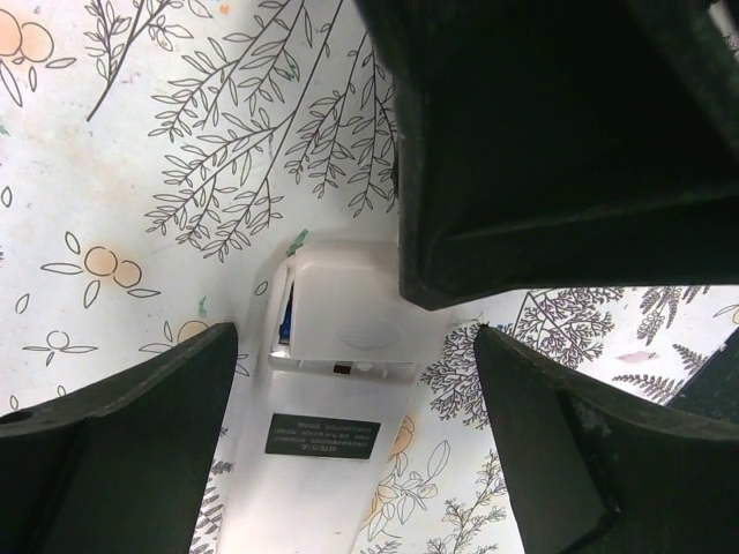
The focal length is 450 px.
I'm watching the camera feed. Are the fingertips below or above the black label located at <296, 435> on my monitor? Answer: Above.
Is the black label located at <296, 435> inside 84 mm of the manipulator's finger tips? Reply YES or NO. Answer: YES.
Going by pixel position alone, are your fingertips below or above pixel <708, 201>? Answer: Below.
